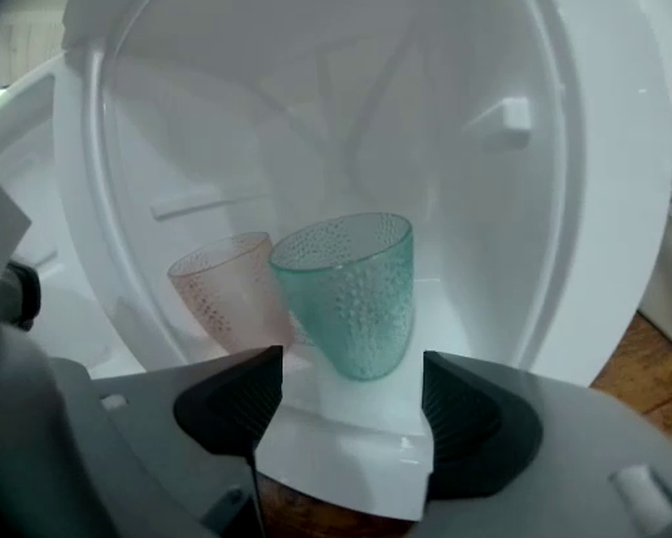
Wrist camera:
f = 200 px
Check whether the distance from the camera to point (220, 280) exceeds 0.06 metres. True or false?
true

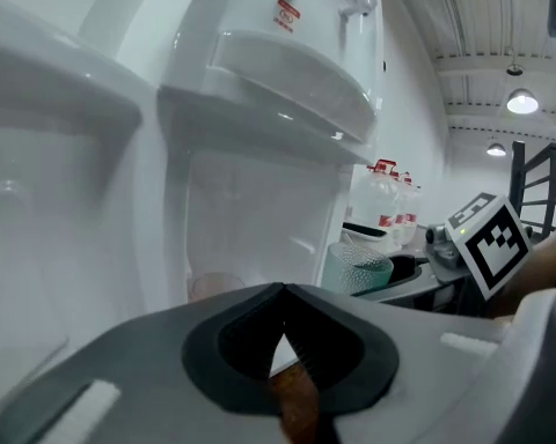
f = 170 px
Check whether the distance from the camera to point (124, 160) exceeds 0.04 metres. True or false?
true

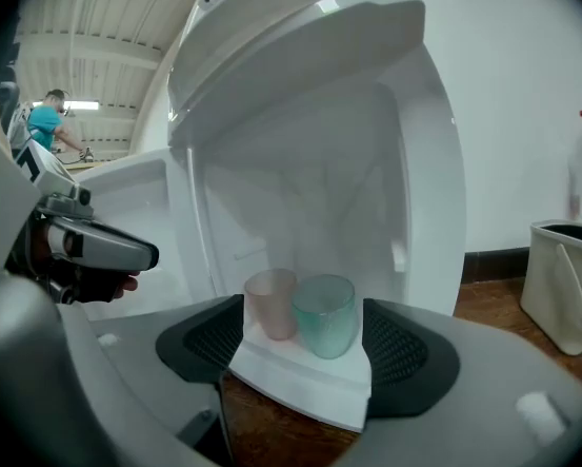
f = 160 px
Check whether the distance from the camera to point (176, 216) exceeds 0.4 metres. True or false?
false

